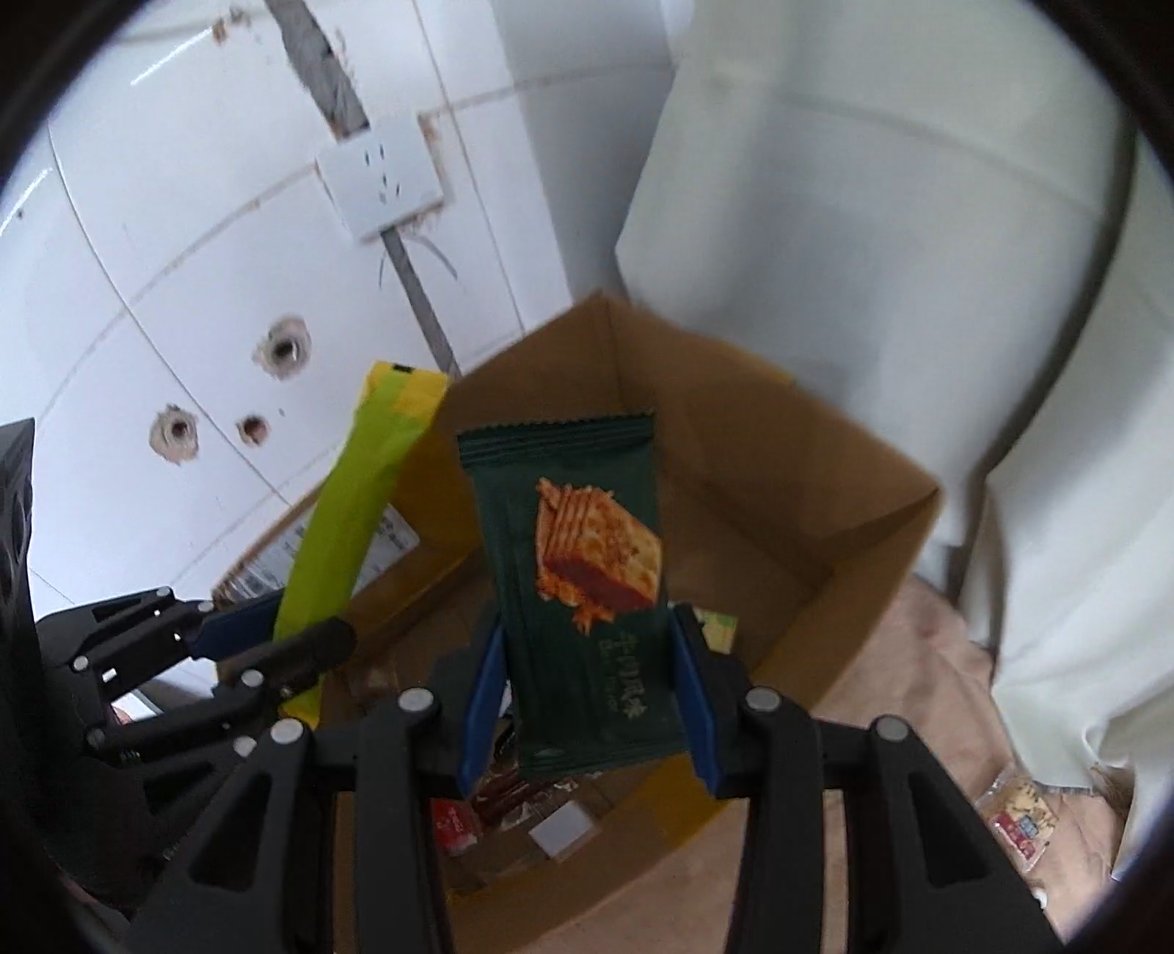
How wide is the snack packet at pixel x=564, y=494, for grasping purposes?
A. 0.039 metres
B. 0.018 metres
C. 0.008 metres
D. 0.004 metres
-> A
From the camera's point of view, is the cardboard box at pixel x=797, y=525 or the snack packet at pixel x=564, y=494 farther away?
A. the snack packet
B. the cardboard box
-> B
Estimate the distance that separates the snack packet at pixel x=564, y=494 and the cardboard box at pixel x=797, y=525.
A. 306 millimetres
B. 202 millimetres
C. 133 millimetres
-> B
